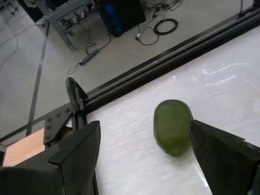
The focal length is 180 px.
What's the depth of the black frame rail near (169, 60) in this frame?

0.31 m

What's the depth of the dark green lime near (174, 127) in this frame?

0.20 m

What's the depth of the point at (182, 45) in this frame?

1.57 m

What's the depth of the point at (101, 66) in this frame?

1.86 m

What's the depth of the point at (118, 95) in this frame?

0.32 m

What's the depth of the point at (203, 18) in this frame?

1.70 m

